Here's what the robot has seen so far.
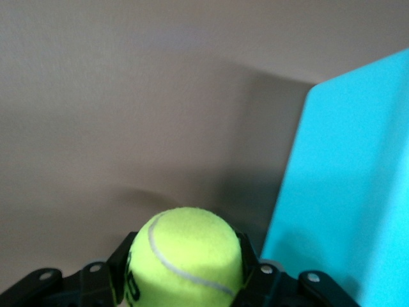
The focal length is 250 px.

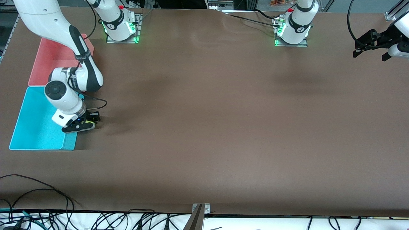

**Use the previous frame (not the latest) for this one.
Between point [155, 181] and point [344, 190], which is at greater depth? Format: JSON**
{"value": "point [155, 181]"}

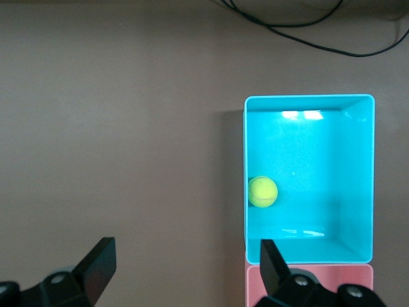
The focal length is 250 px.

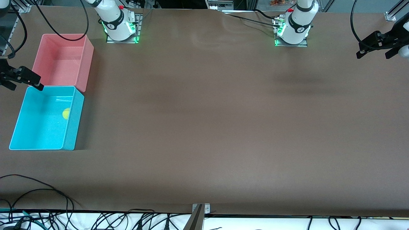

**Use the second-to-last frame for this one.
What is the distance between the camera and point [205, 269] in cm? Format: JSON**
{"value_cm": 57.3}

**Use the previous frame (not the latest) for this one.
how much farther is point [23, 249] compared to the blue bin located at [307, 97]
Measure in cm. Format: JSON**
{"value_cm": 12.9}

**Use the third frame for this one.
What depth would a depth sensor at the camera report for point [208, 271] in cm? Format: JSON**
{"value_cm": 57.3}

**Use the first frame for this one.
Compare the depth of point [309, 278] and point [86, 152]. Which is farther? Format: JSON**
{"value": "point [86, 152]"}

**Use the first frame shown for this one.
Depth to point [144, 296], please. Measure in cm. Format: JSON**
{"value_cm": 11.1}

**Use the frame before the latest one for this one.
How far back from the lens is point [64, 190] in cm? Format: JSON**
{"value_cm": 57.5}

